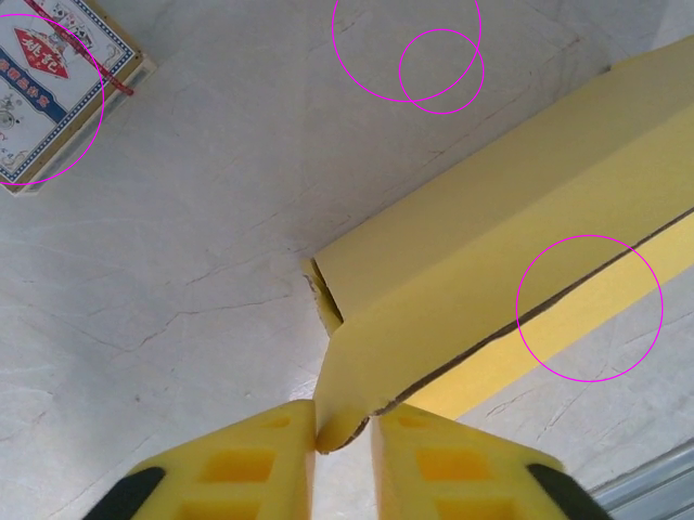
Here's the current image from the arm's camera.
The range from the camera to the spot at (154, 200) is 21.8 centimeters.
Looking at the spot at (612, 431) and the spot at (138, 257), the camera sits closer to the spot at (138, 257).
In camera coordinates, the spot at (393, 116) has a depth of 22.5 centimeters.
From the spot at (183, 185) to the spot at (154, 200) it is 1.7 centimeters.
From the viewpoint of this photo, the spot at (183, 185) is 21.8 centimeters away.
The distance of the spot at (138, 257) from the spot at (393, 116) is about 15.3 centimeters.
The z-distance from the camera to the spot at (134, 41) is 20.2 centimeters.
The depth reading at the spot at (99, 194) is 21.4 centimeters.
